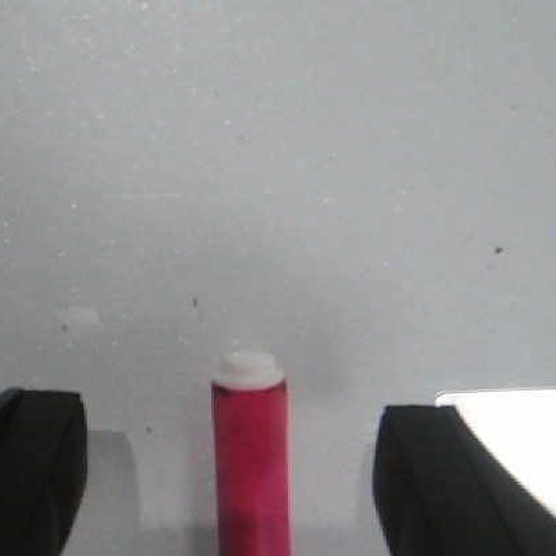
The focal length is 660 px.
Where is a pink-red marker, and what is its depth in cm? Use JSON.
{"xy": [248, 387], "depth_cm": 14.0}
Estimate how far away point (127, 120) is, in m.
0.144
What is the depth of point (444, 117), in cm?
14.7
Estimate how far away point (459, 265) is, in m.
0.150
